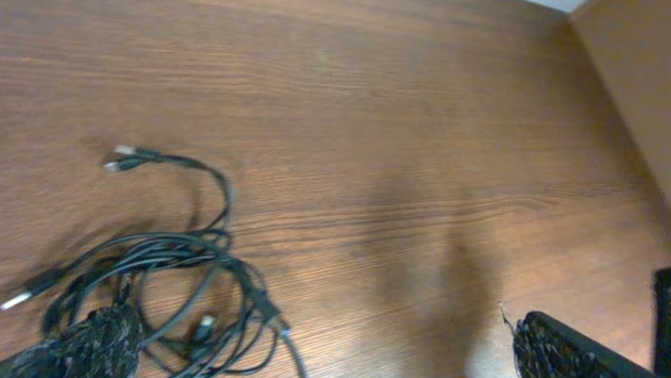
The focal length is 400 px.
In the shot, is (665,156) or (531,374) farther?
(665,156)

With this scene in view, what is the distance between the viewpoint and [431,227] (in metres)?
0.441

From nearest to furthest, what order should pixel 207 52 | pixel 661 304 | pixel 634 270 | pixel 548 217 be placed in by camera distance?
pixel 661 304
pixel 207 52
pixel 548 217
pixel 634 270

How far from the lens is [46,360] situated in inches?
2.58

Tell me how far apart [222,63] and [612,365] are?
39.1 cm

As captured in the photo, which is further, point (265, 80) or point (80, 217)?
point (265, 80)

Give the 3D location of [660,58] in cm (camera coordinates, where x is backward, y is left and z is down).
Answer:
(-76.9, -63.7, -25.6)

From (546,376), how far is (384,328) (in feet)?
0.967

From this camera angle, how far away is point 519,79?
66.9 cm

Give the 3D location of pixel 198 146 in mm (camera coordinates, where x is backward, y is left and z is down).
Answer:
(-345, 119, -37)

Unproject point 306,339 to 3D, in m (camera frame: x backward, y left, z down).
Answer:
(-0.328, 0.024, 0.124)

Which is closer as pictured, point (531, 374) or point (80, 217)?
point (531, 374)

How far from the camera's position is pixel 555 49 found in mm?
784

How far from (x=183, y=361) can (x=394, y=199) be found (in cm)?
25.3

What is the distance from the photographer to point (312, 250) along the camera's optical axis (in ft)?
1.183

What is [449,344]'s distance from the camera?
0.395 metres

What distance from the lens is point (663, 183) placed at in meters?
0.771

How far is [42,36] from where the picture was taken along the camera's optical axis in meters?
0.317

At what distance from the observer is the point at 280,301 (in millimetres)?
329

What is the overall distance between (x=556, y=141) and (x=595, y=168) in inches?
3.96

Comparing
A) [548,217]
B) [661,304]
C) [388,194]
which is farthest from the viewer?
[548,217]

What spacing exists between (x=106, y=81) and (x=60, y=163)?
81 mm

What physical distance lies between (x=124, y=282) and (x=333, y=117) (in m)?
0.257
